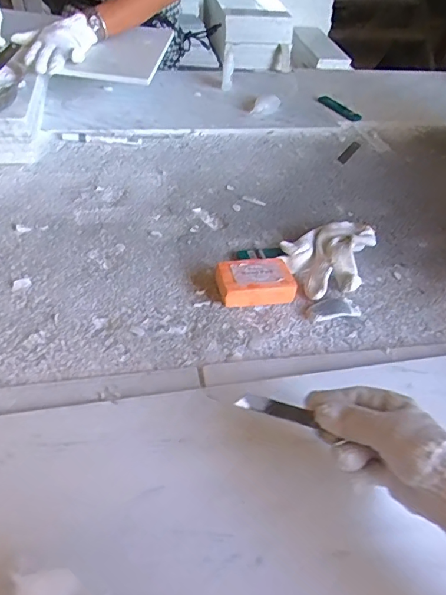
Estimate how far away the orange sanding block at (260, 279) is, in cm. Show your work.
Endpoints: (217, 286), (296, 282)
True span ≈ 10.3 cm
Span in pixels = sqrt((296 - 217)^2 + (286 - 282)^2) = 79 px
Focal length ≈ 470 px
Depth = focal length * true span / span in pixels = 470 * 10.3 / 79 = 61.3 cm
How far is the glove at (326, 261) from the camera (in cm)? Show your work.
Endpoints: (279, 244), (376, 243)
True span ≈ 13.7 cm
Span in pixels = sqrt((376 - 279)^2 + (244 - 243)^2) = 97 px
Depth = focal length * true span / span in pixels = 470 * 13.7 / 97 = 66.4 cm
